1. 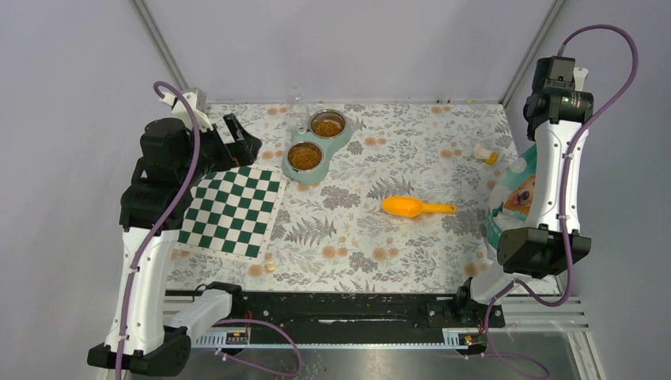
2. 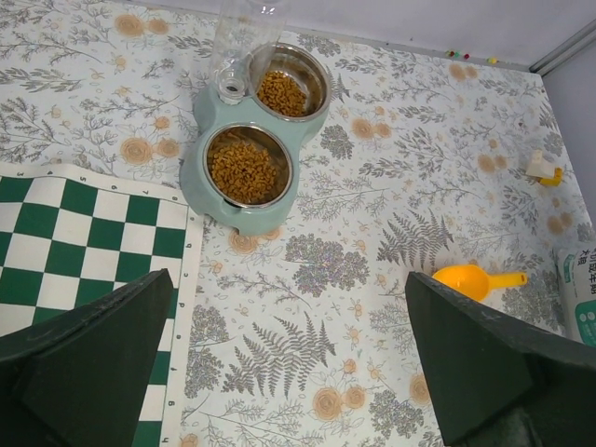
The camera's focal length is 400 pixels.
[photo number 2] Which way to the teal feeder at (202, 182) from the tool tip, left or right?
Left
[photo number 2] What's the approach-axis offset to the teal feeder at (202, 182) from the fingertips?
About 11 inches
